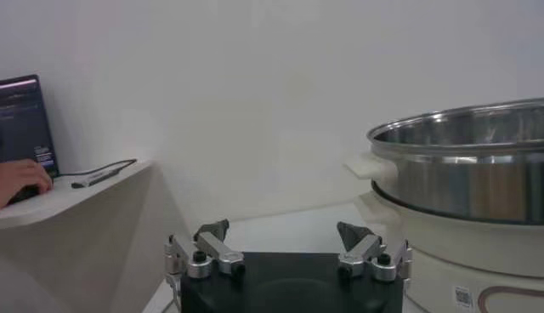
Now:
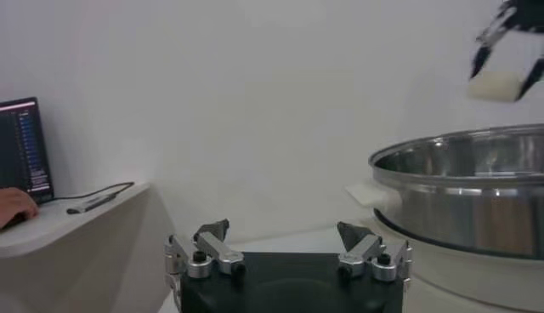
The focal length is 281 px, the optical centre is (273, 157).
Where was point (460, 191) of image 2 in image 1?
[456, 160]
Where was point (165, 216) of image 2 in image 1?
[167, 193]
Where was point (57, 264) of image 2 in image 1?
[64, 239]
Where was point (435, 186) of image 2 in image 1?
[432, 156]
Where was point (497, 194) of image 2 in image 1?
[493, 161]
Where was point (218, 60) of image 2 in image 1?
[219, 36]
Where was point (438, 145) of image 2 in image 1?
[438, 120]
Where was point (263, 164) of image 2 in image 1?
[264, 142]
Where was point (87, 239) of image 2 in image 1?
[93, 215]
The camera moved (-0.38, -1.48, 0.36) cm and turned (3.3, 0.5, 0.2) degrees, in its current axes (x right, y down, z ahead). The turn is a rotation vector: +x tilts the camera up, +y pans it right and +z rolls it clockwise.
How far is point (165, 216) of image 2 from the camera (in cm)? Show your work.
Match in image 1: (167, 193)
Lens distortion: small
Corrected for the turn = (167, 193) rotated by (-3.3, -0.5, -0.2) degrees = (163, 210)
Parallax in y = 210 − 216 = -6 px, too small to triangulate
Depth by eye ≈ 71.8 cm
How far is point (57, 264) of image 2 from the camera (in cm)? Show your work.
Match in image 1: (64, 239)
Lens distortion: small
Corrected for the turn = (64, 239) rotated by (-3.3, -0.5, -0.2) degrees = (56, 258)
Parallax in y = 258 − 264 = -6 px, too small to triangulate
Depth by eye ≈ 75.5 cm
